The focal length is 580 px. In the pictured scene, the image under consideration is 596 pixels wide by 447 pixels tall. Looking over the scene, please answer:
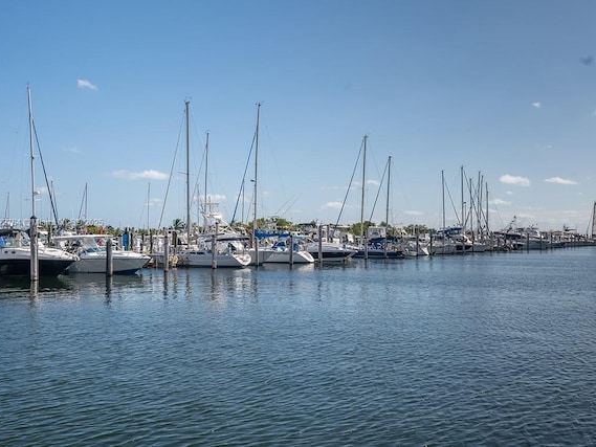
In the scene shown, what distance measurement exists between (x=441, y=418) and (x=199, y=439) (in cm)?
698

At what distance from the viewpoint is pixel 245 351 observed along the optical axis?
2559cm

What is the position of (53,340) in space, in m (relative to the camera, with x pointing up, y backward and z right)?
(-5.52, -27.35, -11.47)

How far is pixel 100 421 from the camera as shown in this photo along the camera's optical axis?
16428 millimetres

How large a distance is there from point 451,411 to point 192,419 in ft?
25.4

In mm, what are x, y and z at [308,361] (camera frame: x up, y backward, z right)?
(-5660, -23542, 432)

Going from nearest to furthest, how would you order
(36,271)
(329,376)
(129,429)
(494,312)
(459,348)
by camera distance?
(129,429), (329,376), (459,348), (494,312), (36,271)

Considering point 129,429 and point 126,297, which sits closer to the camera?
point 129,429

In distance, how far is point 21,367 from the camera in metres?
22.2

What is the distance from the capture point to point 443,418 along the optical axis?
1678cm

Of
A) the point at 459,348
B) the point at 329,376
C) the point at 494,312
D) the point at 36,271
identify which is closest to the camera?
the point at 329,376

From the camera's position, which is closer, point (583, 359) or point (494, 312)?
point (583, 359)

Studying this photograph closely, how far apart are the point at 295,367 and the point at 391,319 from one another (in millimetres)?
13827

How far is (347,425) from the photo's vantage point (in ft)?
53.1

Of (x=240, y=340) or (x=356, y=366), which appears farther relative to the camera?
(x=240, y=340)

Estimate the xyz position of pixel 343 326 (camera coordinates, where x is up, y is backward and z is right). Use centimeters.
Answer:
(-583, -3264, 256)

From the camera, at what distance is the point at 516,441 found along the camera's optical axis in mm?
15043

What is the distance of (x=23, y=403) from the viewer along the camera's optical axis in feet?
59.0

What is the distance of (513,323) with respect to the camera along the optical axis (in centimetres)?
3365

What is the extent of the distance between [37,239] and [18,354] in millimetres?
31919

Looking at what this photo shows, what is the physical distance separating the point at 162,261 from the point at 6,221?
19.1m

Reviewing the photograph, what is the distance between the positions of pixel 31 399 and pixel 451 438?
1289cm

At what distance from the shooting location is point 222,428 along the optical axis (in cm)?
1592
